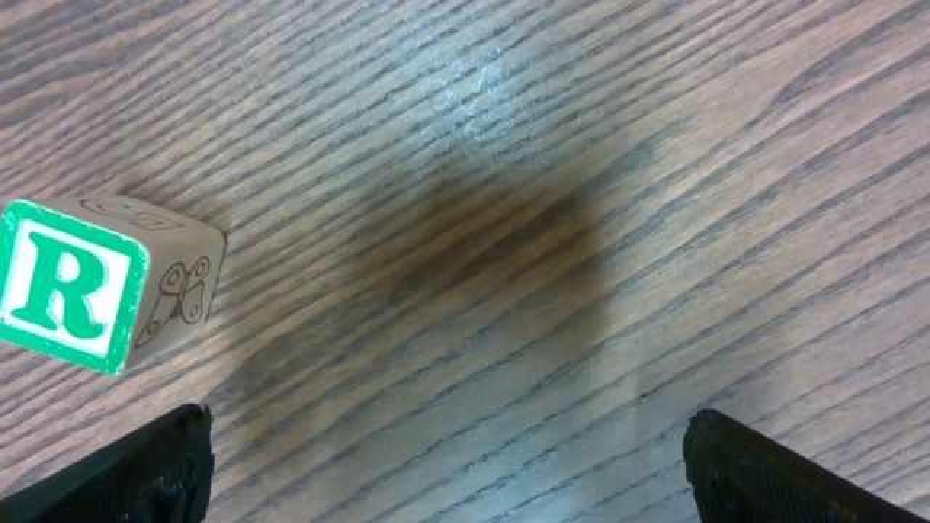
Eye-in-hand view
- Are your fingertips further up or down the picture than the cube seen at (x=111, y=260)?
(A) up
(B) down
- (B)
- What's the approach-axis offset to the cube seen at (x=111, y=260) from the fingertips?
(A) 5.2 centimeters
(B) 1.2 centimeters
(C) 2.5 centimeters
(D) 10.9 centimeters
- (B)
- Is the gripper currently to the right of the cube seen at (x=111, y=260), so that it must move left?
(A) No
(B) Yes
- (B)
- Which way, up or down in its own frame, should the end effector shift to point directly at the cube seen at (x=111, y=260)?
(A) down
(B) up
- (B)
